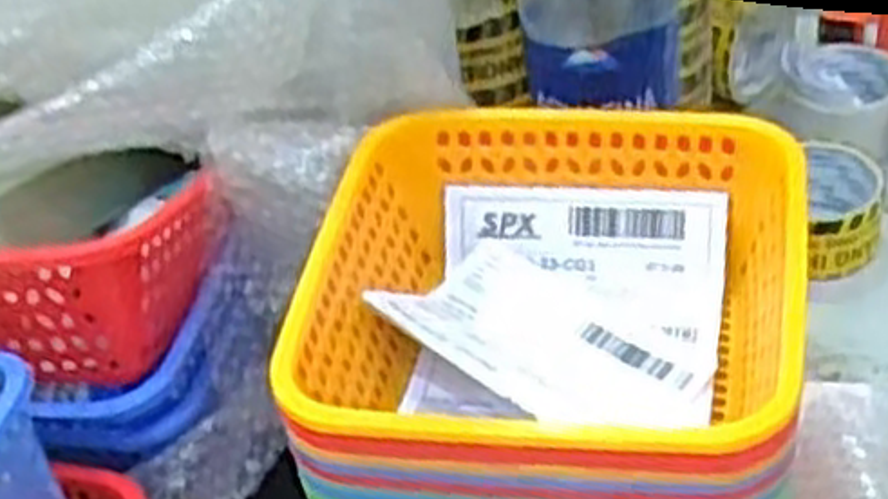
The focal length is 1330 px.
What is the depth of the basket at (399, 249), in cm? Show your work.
Endpoints: (295, 285), (808, 302)
True size ≈ 24.8 cm
Apparent size = √((808 − 295)² + (302 − 285)²) = 513 px
Depth = focal length × true size / apparent size = 1330 × 24.8 / 513 = 64.3 cm
